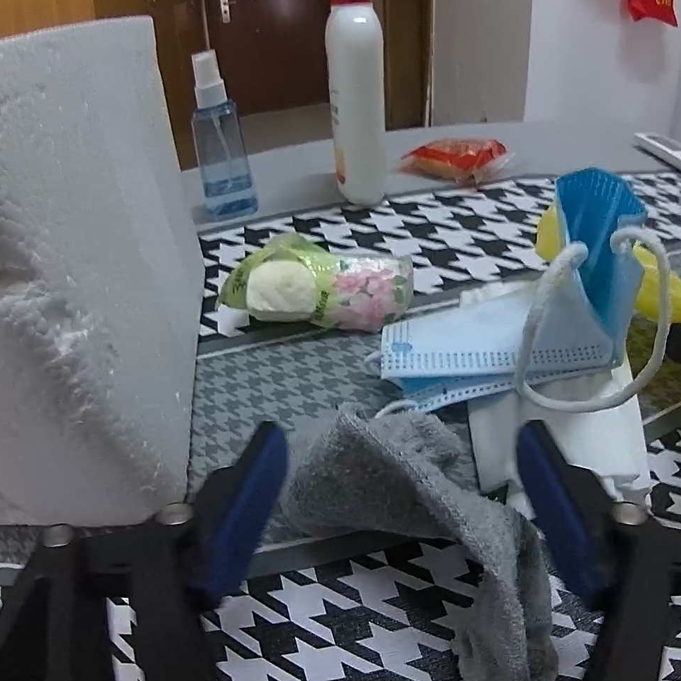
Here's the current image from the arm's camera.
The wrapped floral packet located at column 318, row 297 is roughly 36 millimeters across.
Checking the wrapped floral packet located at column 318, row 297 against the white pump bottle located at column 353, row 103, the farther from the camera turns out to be the white pump bottle.
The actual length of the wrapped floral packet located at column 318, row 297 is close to 88 millimeters.
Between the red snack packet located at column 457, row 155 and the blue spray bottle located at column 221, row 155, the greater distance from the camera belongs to the red snack packet.
